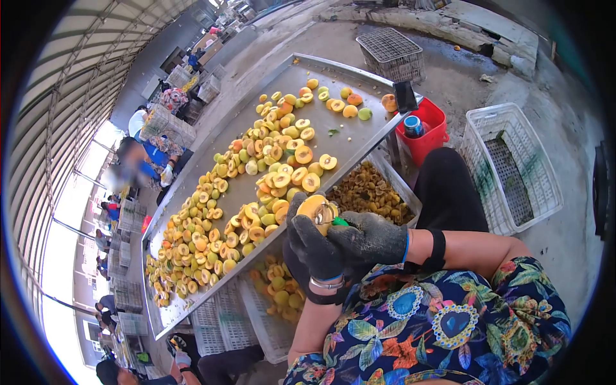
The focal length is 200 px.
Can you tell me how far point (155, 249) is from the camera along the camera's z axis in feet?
4.155

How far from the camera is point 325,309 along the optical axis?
309mm

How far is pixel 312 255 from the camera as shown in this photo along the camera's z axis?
0.297m

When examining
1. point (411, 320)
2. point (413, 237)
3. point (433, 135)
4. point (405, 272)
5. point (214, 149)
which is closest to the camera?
point (411, 320)

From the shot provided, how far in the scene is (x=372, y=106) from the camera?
0.806m

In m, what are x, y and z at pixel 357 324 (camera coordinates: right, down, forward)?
(0.075, 0.206, 0.248)

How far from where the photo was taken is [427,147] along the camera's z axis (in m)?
0.815

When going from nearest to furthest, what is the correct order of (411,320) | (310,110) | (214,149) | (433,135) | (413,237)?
(411,320), (413,237), (433,135), (310,110), (214,149)

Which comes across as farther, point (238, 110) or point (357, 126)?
point (238, 110)

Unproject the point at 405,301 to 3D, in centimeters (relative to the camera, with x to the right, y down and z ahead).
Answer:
(14.7, 16.9, 24.1)

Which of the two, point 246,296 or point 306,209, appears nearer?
point 306,209

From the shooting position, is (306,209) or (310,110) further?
(310,110)

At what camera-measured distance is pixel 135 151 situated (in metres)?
1.420

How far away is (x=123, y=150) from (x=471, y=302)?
2.587 m

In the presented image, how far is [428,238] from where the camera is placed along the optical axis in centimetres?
25.9

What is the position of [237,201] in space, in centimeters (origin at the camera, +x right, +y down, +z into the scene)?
(-35.2, 5.4, 93.6)

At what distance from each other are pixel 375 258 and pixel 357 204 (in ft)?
2.359

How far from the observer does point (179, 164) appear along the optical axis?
4.585 ft

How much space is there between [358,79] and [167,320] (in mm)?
1977

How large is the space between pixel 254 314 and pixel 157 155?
1.499 metres

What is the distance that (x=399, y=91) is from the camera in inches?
26.45

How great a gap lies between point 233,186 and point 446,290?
3.298 ft

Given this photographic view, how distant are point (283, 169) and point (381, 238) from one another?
0.591 metres
